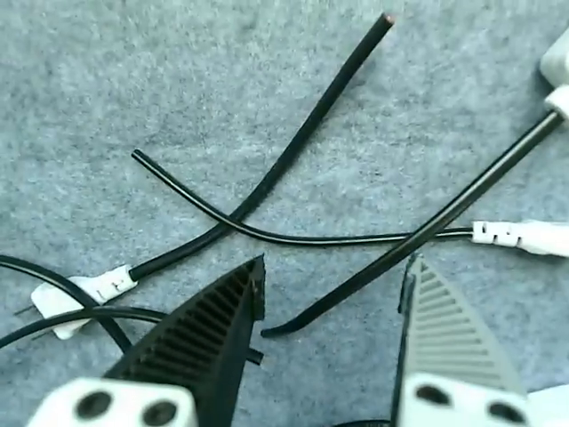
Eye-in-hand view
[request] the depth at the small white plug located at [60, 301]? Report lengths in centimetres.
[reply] I'd say 15.6 centimetres.
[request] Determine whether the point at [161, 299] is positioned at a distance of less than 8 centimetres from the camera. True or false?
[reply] False
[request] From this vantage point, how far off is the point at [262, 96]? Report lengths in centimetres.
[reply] Maybe 14.0 centimetres.
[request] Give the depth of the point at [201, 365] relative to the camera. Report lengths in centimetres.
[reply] Around 8.7 centimetres.
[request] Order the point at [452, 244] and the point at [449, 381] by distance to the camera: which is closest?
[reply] The closer one is the point at [449, 381].
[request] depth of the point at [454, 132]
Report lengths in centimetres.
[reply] Its depth is about 13.7 centimetres.
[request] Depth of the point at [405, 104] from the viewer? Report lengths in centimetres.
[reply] Looks like 13.6 centimetres.
